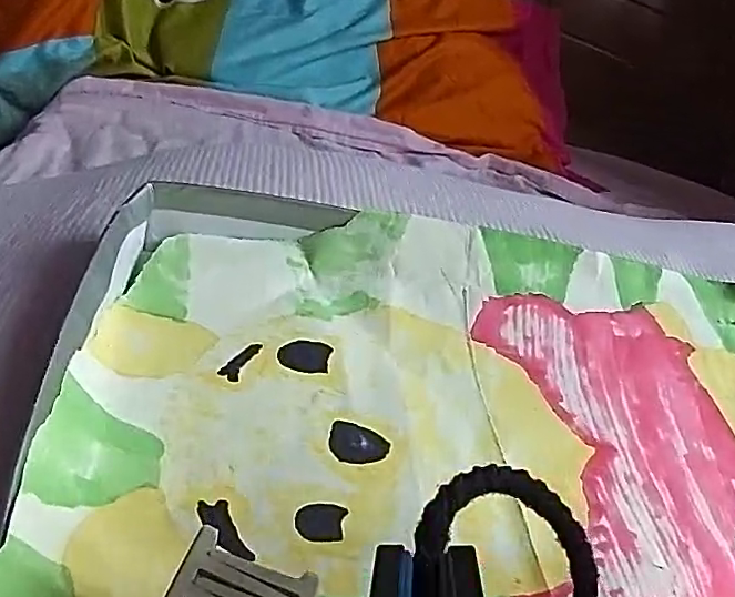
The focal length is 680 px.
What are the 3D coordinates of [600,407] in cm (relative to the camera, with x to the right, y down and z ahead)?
(10.7, 4.9, 29.9)

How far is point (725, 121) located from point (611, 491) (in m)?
1.579

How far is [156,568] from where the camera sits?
0.177 metres

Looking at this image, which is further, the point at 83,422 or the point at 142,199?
the point at 142,199

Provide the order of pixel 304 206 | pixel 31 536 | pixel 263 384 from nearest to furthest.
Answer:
pixel 31 536, pixel 263 384, pixel 304 206

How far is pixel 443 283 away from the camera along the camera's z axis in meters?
0.318

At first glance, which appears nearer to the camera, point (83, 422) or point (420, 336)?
point (83, 422)

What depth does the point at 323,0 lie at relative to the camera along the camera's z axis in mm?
1098

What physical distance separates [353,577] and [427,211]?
7.65 inches

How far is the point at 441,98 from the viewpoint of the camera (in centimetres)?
109.4

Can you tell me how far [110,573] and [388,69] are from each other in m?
1.036

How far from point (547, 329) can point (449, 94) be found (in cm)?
85.9

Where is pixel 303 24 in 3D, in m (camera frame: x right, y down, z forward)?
(-0.111, -0.456, 1.070)

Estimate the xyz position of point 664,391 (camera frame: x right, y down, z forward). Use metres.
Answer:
(0.149, 0.044, 0.317)

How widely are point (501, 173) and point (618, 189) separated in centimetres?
38.6

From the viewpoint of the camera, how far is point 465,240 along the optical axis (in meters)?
0.325

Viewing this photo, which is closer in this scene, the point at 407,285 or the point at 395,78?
the point at 407,285

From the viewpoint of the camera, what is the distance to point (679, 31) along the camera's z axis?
4.659ft

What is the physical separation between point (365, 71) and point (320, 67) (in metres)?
0.073

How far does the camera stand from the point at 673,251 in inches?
16.15

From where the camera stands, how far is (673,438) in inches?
11.67

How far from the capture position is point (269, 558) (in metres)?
0.194

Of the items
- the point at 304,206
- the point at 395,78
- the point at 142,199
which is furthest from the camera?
the point at 395,78
